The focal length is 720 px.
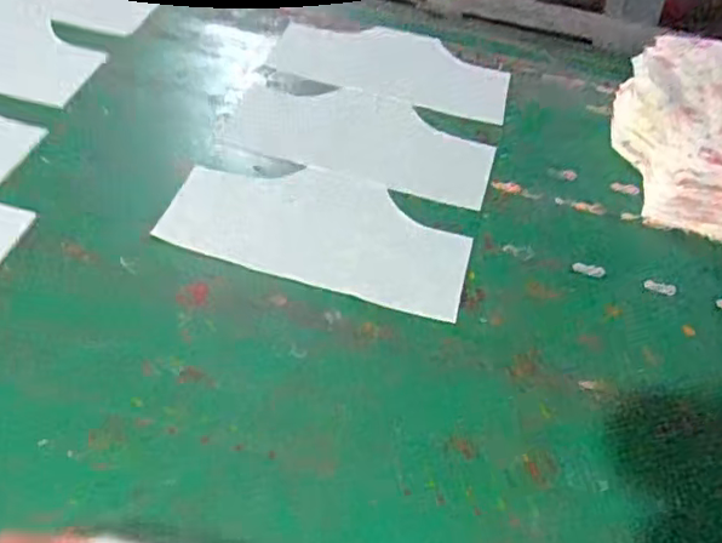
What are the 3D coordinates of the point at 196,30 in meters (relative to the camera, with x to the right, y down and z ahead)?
(-0.238, -0.349, 1.044)

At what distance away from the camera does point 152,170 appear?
0.820 metres

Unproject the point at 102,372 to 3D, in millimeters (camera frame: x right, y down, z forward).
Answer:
(-233, 91, 648)

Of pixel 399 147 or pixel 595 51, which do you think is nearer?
pixel 399 147

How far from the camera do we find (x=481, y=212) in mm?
826

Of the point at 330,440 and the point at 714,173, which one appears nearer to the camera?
the point at 330,440

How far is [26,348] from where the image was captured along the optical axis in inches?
25.62

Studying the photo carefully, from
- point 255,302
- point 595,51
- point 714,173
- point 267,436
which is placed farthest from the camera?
point 595,51

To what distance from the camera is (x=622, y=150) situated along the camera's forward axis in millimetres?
921

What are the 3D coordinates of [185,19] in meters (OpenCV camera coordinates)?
(-0.257, -0.369, 1.058)

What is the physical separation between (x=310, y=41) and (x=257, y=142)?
24.6cm

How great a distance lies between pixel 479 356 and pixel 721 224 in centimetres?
37.2

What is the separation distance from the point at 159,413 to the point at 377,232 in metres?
0.312

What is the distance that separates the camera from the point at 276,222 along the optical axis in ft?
2.640

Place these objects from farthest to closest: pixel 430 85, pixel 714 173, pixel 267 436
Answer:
pixel 430 85, pixel 714 173, pixel 267 436

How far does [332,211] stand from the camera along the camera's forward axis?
2.696ft

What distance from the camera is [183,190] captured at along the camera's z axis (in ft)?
2.643

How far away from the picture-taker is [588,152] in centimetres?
93.4

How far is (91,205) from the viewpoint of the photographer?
0.776 meters

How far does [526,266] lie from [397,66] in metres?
0.377

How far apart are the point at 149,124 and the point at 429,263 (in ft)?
1.270

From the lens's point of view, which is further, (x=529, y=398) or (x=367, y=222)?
(x=367, y=222)

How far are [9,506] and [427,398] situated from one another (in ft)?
1.170
